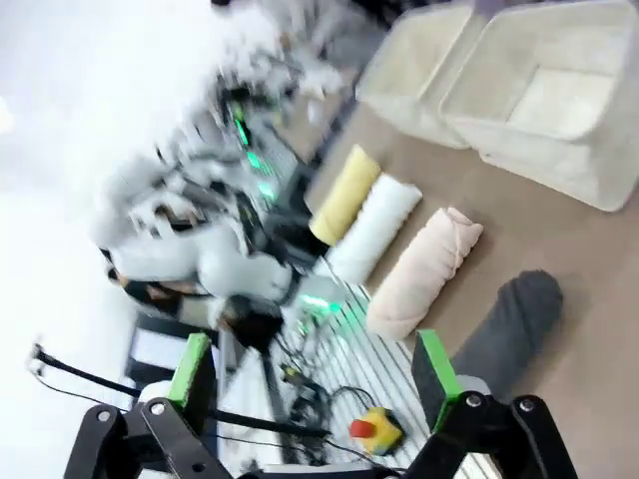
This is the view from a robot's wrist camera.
### what's the real distance pixel (517, 376) to pixel (422, 58)
Options: 71.0 centimeters | 43.2 centimeters
71.0 centimeters

### How far from the camera would you say pixel (517, 376) is?
Options: 15.6 centimeters | 33.0 centimeters
33.0 centimeters

### I need to know which of pixel (228, 286) and pixel (479, 194) is farther from the camera.
Options: pixel (479, 194) | pixel (228, 286)
pixel (228, 286)

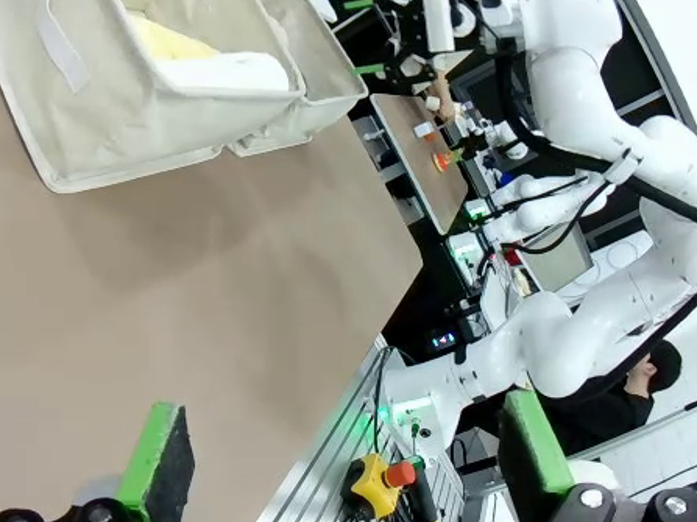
### what's the real distance pixel (55, 382) to pixel (452, 359)
Options: 60.0 centimeters | 85.6 centimeters | 29.5 centimeters | 42.1 centimeters
85.6 centimeters

### How far from the camera would you say pixel (55, 382) is?
Options: 71.0 centimeters | 33.2 centimeters | 22.7 centimeters | 48.5 centimeters
33.2 centimeters

### I need to know which of pixel (452, 359) and pixel (167, 334) is farther from the camera.
Options: pixel (167, 334) | pixel (452, 359)
pixel (452, 359)

